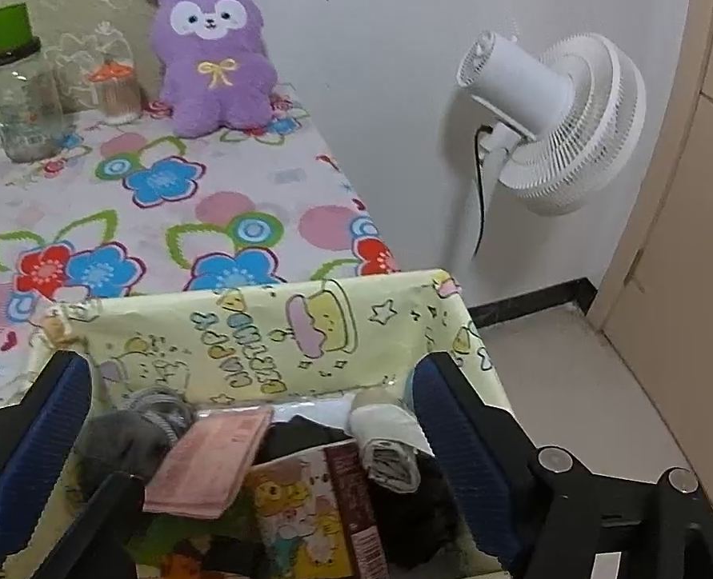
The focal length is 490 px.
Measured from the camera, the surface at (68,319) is 19.8 cm away.
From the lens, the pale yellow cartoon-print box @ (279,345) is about 23.8 cm away.
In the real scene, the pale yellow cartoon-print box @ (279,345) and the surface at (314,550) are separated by 10.1 cm, point to point.
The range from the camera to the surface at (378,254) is 39.5 cm.
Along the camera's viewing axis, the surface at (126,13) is 51.4 cm out.
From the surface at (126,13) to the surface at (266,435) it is 56.7 cm.
